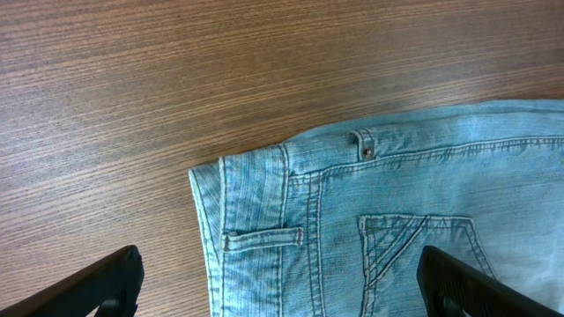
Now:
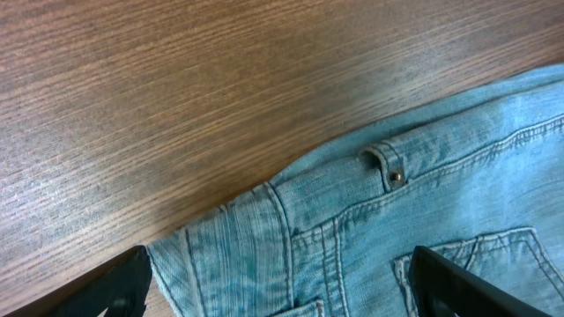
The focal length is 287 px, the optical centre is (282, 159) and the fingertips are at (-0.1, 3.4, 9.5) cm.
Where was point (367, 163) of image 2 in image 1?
[349, 140]
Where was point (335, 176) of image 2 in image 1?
[325, 143]
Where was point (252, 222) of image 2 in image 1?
[266, 160]
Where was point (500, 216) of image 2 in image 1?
[447, 204]
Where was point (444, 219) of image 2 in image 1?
[401, 195]
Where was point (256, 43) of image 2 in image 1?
[287, 46]
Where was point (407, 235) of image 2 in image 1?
[372, 200]
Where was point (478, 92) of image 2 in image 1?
[446, 109]
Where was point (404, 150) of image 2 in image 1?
[377, 135]
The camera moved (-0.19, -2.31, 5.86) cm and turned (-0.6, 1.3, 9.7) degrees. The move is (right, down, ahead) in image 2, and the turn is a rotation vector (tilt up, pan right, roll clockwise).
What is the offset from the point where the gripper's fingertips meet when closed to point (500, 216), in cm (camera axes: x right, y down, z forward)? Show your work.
Same point in image 1: (447, 204)
Lens distortion: small
With the camera's turn undone = (447, 204) rotated by (0.6, -1.3, -9.7) degrees = (443, 173)
Disparity in x = 443 − 500 = -57 px
Pixels from centre = 443 − 282 = 161 px
Depth = (focal length × move right − pixels from centre × move ahead) ÷ disparity = (287 × (-0.19) − 161 × 5.86) ÷ (-57) = (-54.53 − 943.46) ÷ (-57) = -997.99 ÷ (-57) = 17.5 cm
Right of the camera ≈ 13.5 cm
Down from the camera ≈ 3.5 cm
Offset = (right, down, depth) − fingertips = (13.5, 3.5, 17.5) − (-0.1, 3.4, 9.5) = (13.6, 0.1, 8.0) cm
Between the fingers? no
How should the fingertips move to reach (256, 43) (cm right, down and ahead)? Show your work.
Same point in image 1: (287, 46)
Lens distortion: small
With the camera's turn undone = (287, 46) rotated by (0.6, -1.3, -9.7) degrees = (261, 44)
Disparity in x = 261 − 256 = 5 px, too small to triangulate
Estimated depth ≈ 14.9 cm
Right of the camera = (x − centre x) × depth ÷ focal length = (256 − 282) × 14.9 ÷ 287 = -1.3 cm
Down from the camera = (y − centre y) × depth ÷ focal length = (43 − 159) × 14.9 ÷ 287 = -6.0 cm
Offset = (right, down, depth) − fingertips = (-1.3, -6.0, 14.9) − (-0.1, 3.4, 9.5) = (-1.2, -9.4, 5.4) cm
Between the fingers? no
